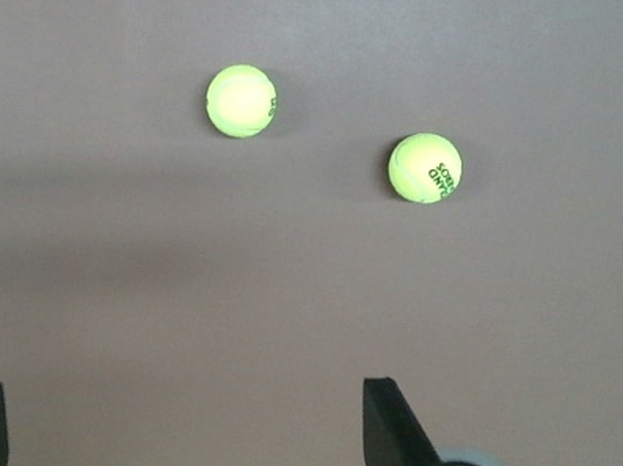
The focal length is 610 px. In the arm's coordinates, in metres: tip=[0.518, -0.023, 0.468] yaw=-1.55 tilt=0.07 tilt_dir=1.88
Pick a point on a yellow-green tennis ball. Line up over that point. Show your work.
Yellow-green tennis ball: at (240, 91)
Spot straight below the gripper: (239, 165)
Gap right in the picture: about 0.005 m
Gap up in the picture: about 0.076 m
Picture right, in the arm's axes = (cos(yaw), sin(yaw)) = (cos(-1.55), sin(-1.55)) = (0.021, -1.000)
Picture up, in the arm's axes = (-sin(yaw), cos(yaw)) = (1.000, 0.021)
Move = gap right * picture right + gap up * picture up = 0.005 * (0.021, -1.000) + 0.076 * (1.000, 0.021) = (0.076, -0.003) m
Target = tip + move = (0.518, -0.023) + (0.076, -0.003) = (0.594, -0.026) m
Distance to move = sqrt(0.076^2 + (-0.003)^2) = 0.076 m
Lined up before moving (within 0.02 m)? 0.076 >= 0.02, so no
